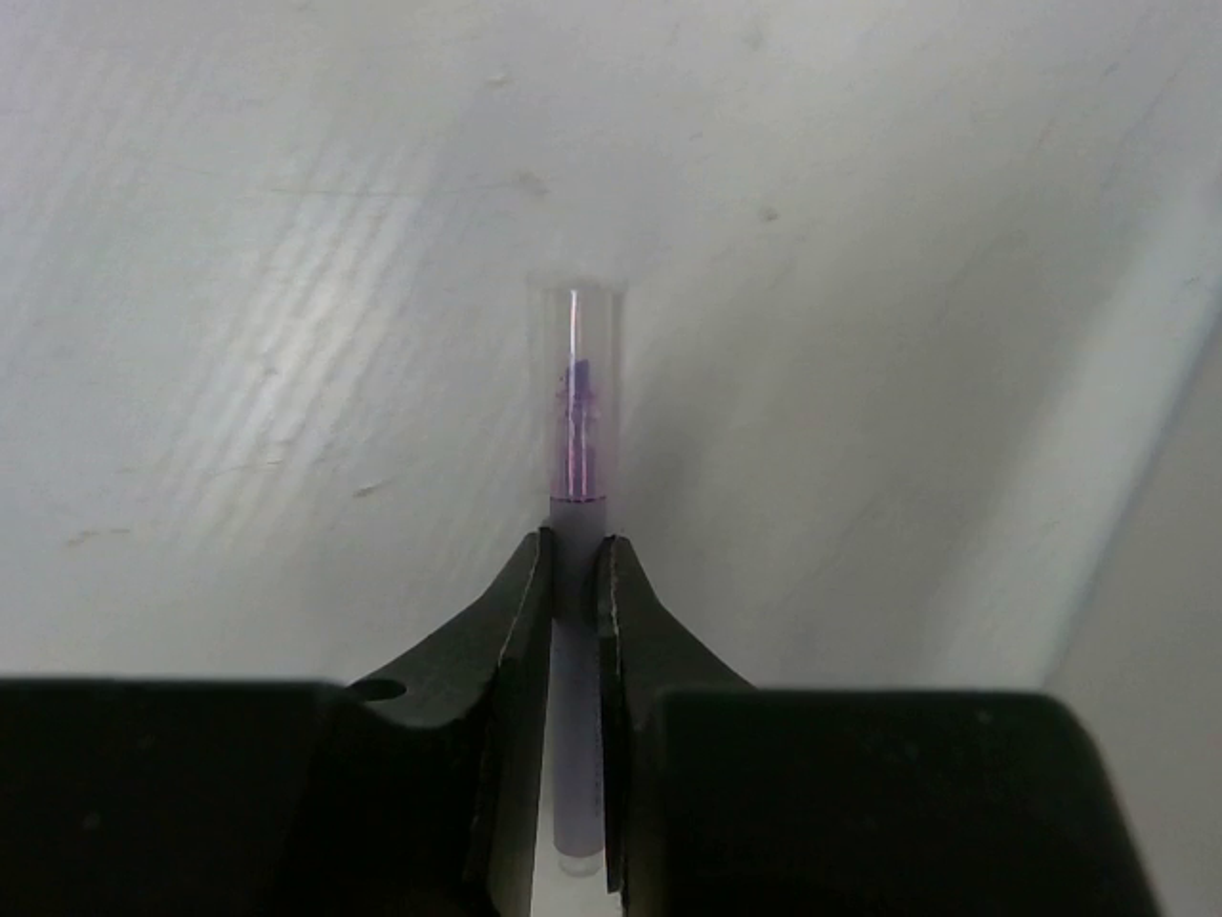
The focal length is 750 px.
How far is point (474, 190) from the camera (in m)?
0.135
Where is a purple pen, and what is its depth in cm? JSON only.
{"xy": [583, 310], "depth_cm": 14.0}
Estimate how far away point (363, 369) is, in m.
0.141
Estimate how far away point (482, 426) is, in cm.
14.4
